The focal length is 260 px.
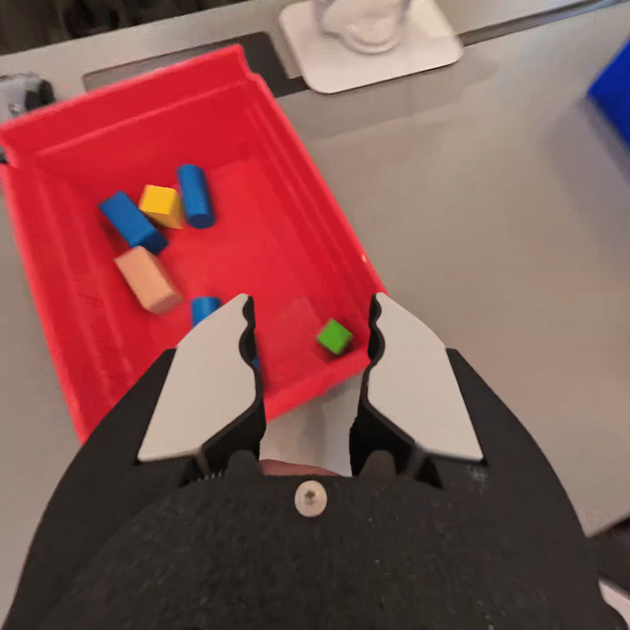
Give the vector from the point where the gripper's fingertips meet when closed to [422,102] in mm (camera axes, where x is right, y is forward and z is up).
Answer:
(145, 210, 274)

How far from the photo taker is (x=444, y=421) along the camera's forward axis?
6.7cm

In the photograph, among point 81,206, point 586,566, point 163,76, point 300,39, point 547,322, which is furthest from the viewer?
point 300,39

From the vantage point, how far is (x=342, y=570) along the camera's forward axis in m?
0.041

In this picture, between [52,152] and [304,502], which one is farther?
[52,152]

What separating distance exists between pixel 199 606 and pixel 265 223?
308 millimetres

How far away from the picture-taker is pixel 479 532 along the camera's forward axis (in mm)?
45

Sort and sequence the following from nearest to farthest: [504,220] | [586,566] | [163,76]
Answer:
1. [586,566]
2. [163,76]
3. [504,220]

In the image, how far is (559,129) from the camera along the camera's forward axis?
34.9 centimetres

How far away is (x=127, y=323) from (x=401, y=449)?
0.264 m

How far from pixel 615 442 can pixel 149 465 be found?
0.406m

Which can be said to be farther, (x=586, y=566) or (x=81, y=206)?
(x=81, y=206)

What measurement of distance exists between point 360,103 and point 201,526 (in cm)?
44.6

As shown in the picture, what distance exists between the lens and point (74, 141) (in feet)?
0.762

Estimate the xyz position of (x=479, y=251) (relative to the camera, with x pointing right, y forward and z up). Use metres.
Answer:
(0.192, 0.307, 0.074)

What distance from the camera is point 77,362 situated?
179 millimetres

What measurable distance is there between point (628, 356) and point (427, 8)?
53.4 cm

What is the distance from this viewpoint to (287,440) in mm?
258

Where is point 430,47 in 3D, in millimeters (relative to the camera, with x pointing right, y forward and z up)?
(163, 370, 375)

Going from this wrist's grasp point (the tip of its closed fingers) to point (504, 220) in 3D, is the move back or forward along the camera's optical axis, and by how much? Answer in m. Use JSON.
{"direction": "forward", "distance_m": 0.174}

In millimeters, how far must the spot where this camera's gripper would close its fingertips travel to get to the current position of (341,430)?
173

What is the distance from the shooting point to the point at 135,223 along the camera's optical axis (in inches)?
10.48

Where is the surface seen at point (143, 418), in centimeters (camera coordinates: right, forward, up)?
(-4.4, 6.7, -2.6)

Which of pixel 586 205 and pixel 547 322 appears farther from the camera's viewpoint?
pixel 586 205

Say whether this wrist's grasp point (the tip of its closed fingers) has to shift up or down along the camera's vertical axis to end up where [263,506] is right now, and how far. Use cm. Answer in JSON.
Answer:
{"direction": "down", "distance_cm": 4.4}

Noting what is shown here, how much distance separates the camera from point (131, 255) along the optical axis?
259mm

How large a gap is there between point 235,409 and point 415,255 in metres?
0.287
